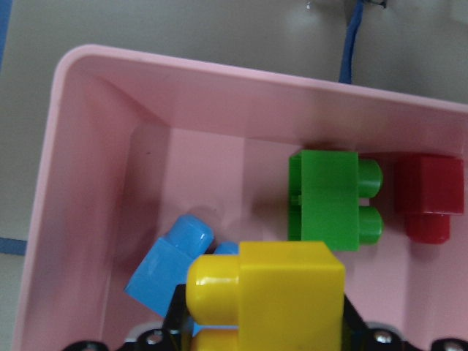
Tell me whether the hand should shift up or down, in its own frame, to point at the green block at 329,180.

up

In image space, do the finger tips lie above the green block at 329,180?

no

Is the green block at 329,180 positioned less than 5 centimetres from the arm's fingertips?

no

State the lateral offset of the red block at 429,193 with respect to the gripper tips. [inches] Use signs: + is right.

+4.5

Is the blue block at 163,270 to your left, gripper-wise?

yes

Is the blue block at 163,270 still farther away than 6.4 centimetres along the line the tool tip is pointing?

no

